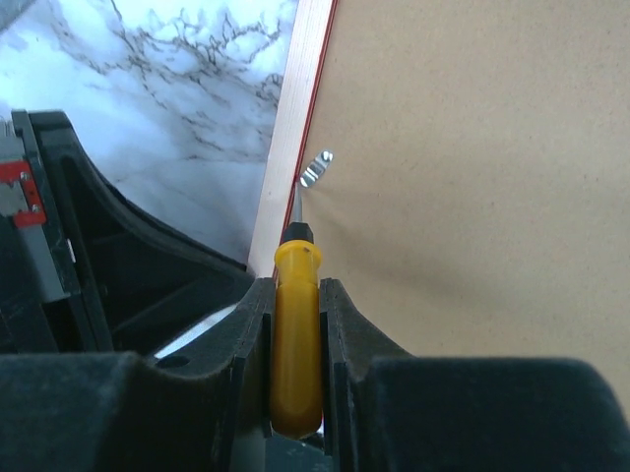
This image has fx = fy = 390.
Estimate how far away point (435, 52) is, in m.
0.18
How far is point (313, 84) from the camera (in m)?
0.20
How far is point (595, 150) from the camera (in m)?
0.18
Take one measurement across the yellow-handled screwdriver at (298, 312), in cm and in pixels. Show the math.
Real span ≈ 1.2 cm
Opposite edges: (275, 312), (318, 312)
Span in the image = 318 − 275 = 43 px
